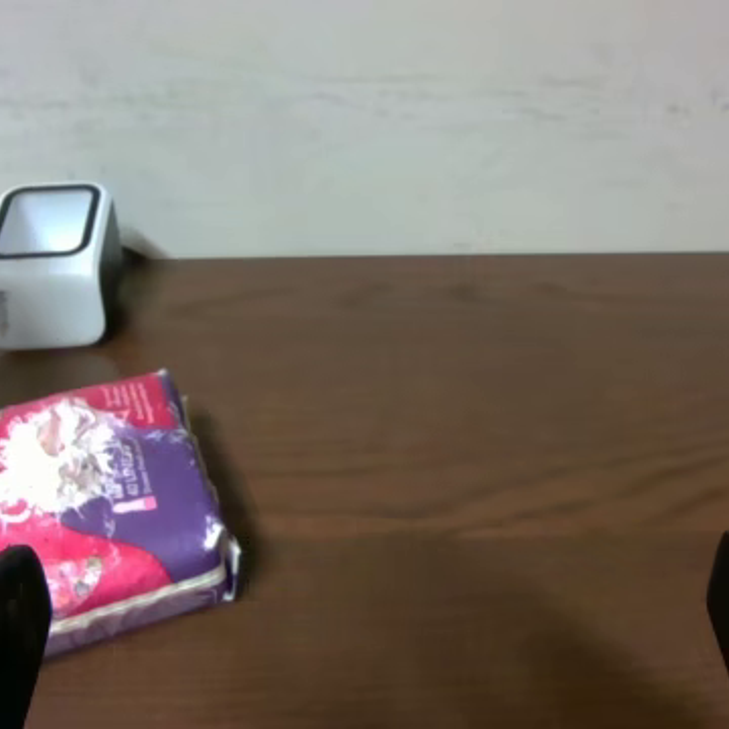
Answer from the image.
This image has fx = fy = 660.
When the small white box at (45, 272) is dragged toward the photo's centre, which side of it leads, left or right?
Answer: right
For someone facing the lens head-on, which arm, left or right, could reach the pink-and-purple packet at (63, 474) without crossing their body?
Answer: right
